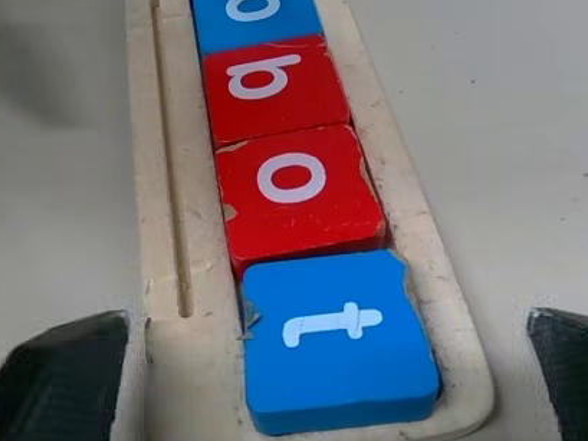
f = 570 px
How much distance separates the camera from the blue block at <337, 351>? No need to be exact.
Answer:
About 96 mm
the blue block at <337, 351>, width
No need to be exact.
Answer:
About 30 mm
